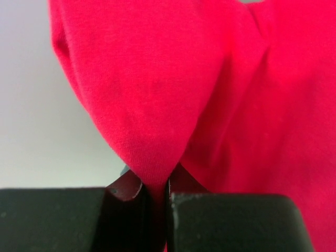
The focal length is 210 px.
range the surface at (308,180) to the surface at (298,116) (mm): 51
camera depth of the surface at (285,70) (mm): 163
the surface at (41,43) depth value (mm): 183
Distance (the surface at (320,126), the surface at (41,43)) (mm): 249
